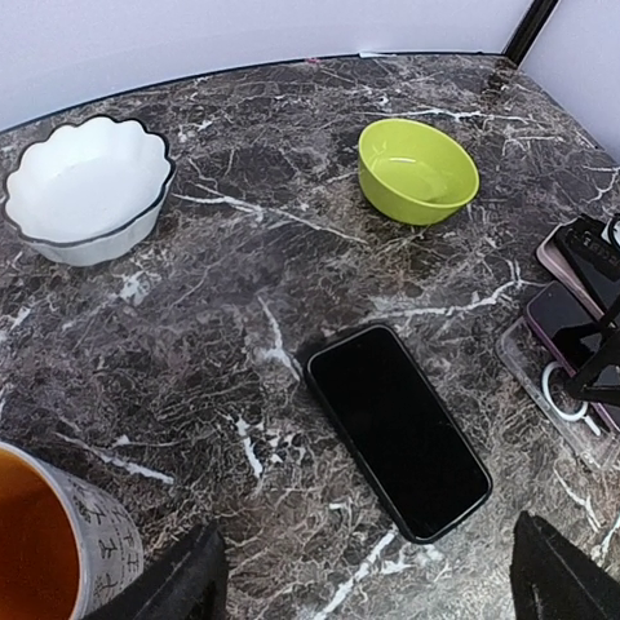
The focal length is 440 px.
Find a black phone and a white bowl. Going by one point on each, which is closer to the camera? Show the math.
Black phone: at (426, 474), depth ≈ 27.9 cm
White bowl: at (88, 187), depth ≈ 31.2 cm
Compare the depths: 27.9 < 31.2
Closer to the camera: black phone
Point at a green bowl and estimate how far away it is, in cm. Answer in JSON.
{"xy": [417, 175], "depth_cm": 41.6}
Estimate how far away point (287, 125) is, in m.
0.422
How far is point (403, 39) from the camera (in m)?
0.585
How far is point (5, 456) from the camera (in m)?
0.128
